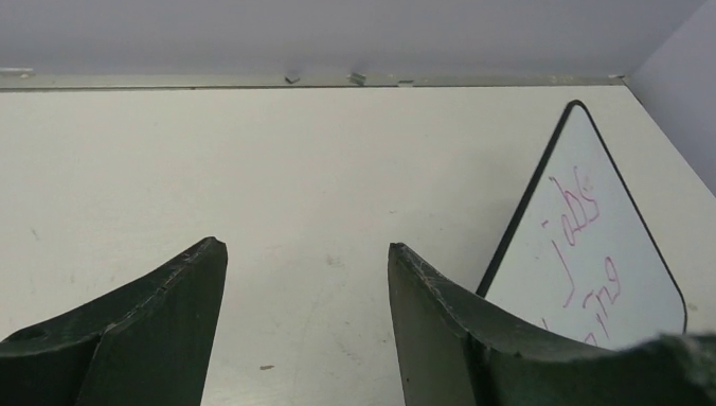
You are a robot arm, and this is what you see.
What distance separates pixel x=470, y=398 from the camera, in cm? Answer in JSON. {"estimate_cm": 6.6}
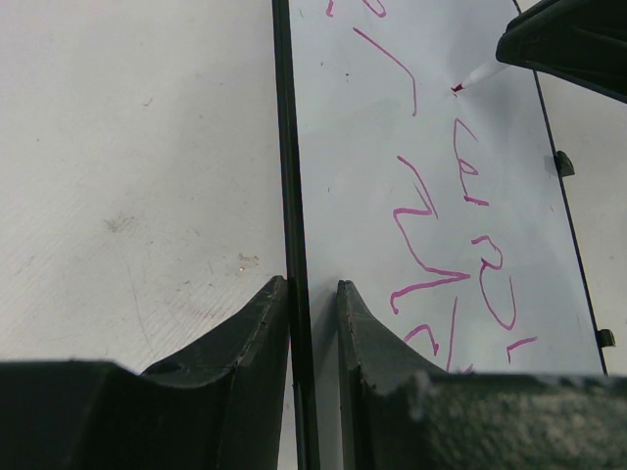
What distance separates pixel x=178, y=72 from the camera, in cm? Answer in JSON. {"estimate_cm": 36.0}
